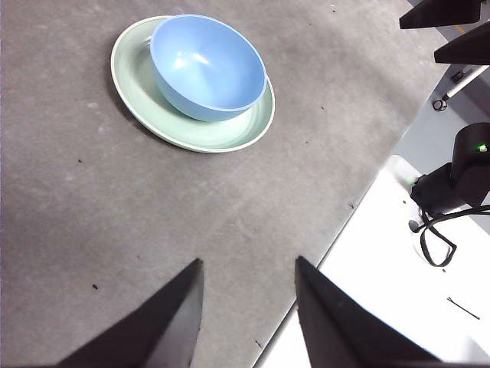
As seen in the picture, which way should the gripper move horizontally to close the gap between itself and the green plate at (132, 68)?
left
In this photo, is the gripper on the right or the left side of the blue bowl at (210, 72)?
right
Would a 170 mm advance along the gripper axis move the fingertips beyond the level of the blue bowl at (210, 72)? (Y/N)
N
